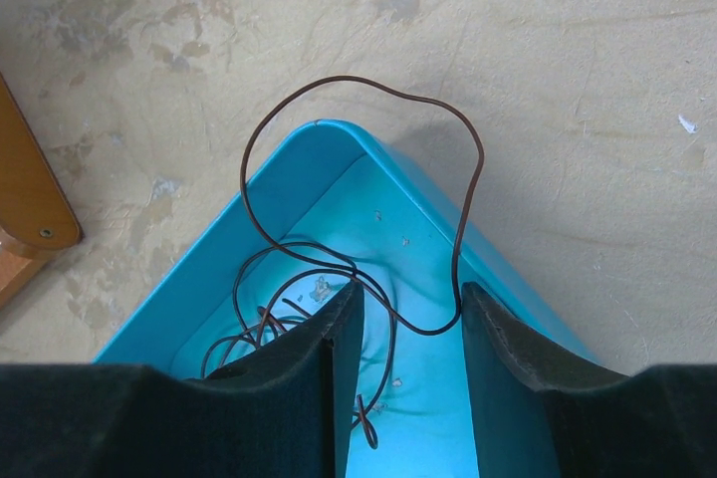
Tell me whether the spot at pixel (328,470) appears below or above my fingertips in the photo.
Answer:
below
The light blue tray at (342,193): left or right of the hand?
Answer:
left
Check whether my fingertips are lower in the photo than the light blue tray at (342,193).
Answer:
yes
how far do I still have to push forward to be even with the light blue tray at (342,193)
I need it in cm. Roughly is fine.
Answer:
7 cm
